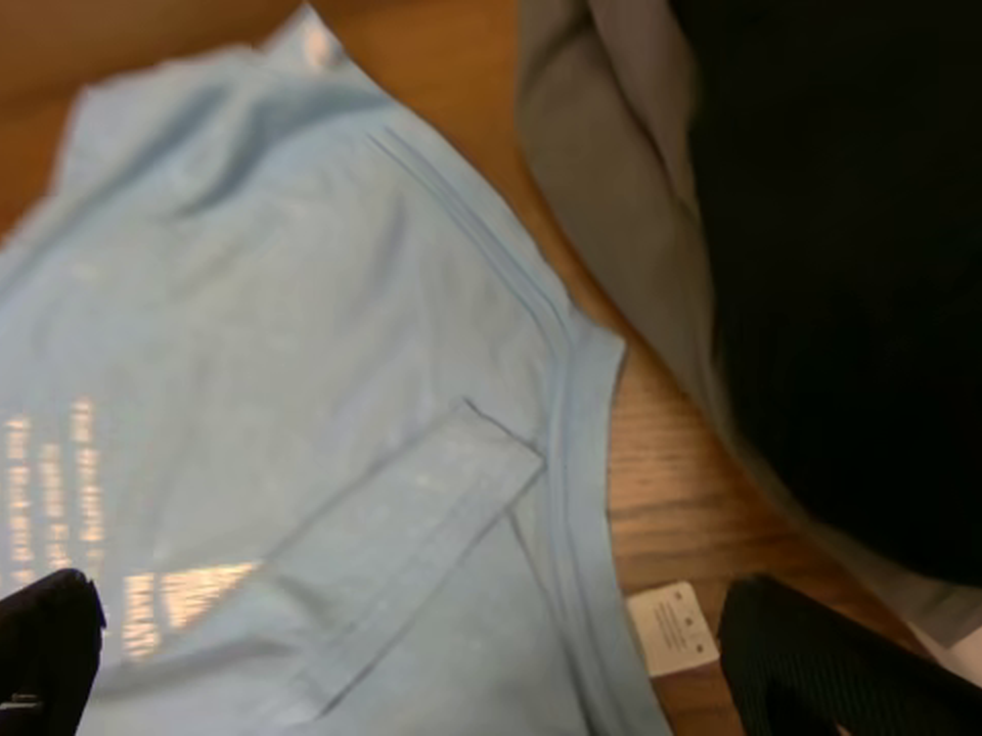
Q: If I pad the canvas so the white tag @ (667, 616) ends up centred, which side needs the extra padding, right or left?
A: right
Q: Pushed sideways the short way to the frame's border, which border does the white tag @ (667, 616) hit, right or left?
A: right
